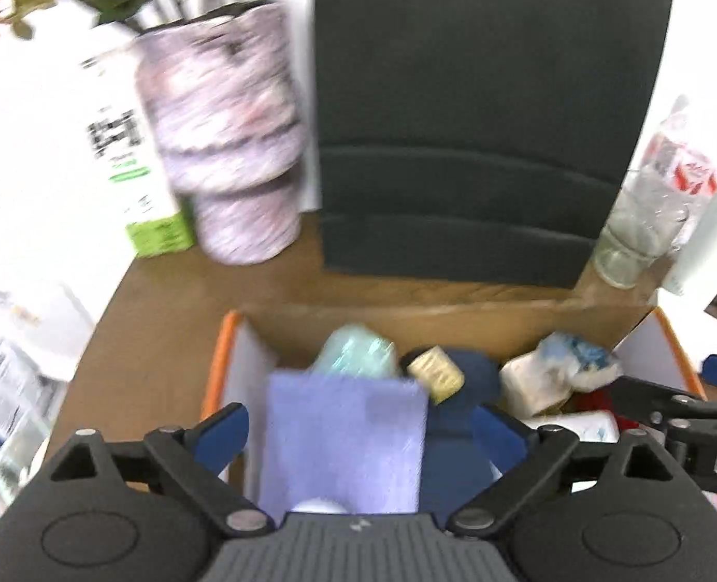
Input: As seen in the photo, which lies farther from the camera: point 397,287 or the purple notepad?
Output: point 397,287
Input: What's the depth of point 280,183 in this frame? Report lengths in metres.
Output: 0.337
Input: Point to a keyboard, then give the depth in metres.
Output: no keyboard in view
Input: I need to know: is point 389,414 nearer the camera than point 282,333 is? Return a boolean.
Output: true
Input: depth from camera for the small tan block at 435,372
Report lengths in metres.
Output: 0.238
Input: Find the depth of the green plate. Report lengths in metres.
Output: not in this picture
